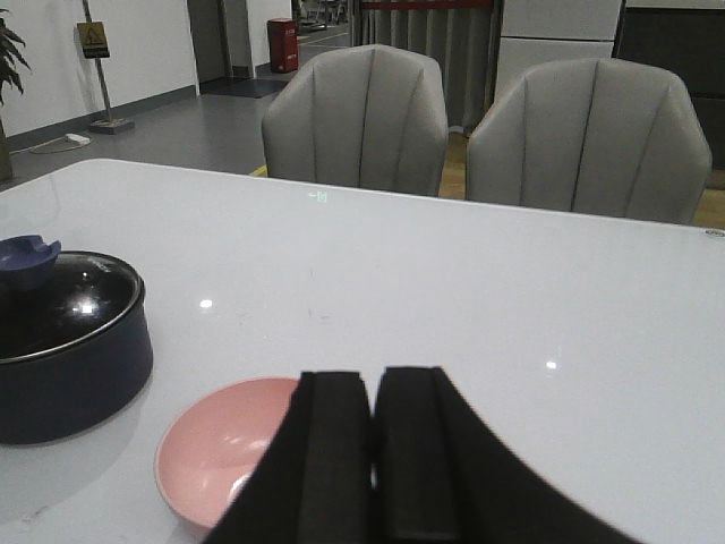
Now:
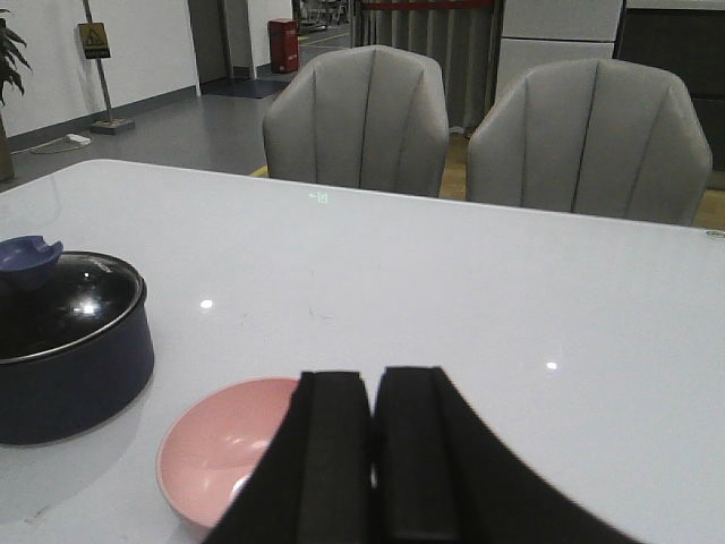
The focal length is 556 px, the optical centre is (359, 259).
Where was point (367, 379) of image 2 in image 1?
[367, 379]
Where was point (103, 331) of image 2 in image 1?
[102, 331]
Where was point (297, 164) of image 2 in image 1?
[296, 164]
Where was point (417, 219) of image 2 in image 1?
[416, 218]
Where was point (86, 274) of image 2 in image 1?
[85, 274]
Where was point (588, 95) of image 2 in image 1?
[587, 94]
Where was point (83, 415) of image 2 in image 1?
[81, 415]
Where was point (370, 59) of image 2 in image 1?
[370, 58]
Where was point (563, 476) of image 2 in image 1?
[563, 475]
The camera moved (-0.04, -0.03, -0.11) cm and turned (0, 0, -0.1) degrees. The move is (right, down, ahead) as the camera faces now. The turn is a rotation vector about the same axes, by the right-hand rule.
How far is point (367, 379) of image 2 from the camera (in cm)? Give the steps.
In image 1: (367, 379)
Lens distortion: small
With the camera's turn undone = (367, 379) rotated by (0, 0, 0.1) degrees = (367, 379)
Disparity in x = 367 - 367 = 0 px, too small to triangulate
Estimated depth ≈ 52.7 cm
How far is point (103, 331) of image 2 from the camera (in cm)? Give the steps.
In image 1: (102, 331)
Lens distortion: small
With the camera's turn undone = (102, 331) rotated by (0, 0, 0.1) degrees = (102, 331)
Disparity in x = 102 - 103 = -1 px, too small to triangulate
Estimated depth ≈ 44.4 cm
